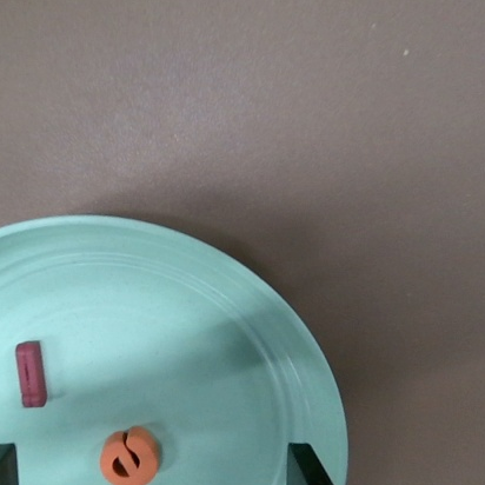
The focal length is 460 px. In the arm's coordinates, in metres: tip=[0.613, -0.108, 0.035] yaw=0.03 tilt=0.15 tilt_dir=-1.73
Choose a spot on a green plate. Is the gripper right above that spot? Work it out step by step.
Green plate: at (164, 337)
Where the gripper would land: (160, 407)
Offset right in the image: about 0.002 m
Offset up in the image: about 0.032 m
Image right, in the arm's axes = (cos(yaw), sin(yaw)) = (cos(0.03), sin(0.03)) = (1.000, 0.030)
Image up, in the arm's axes = (-sin(yaw), cos(yaw)) = (-0.030, 1.000)
Move = offset right * image right + offset up * image up = 0.002 * (1.000, 0.030) + 0.032 * (-0.030, 1.000) = (0.001, 0.032) m
Goal = tip + move = (0.613, -0.108) + (0.001, 0.032) = (0.614, -0.076) m
Distance to move = sqrt(0.001^2 + 0.032^2) = 0.032 m
Lined up (within 0.02 m)? 0.032 >= 0.02, so no
